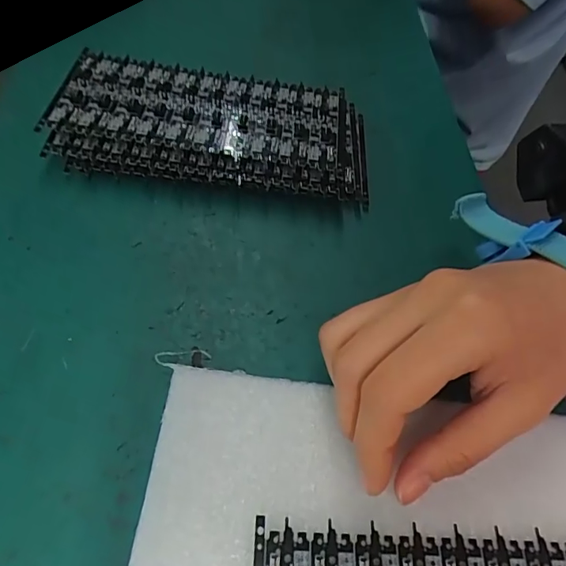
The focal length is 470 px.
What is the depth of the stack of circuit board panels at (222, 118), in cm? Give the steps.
Endpoints: (38, 120), (367, 173)
True size: about 19.7 cm
Apparent size = sqrt((367 - 38)^2 + (173 - 120)^2) = 333 px
Distance = focal length * true size / apparent size = 470 * 19.7 / 333 = 27.8 cm
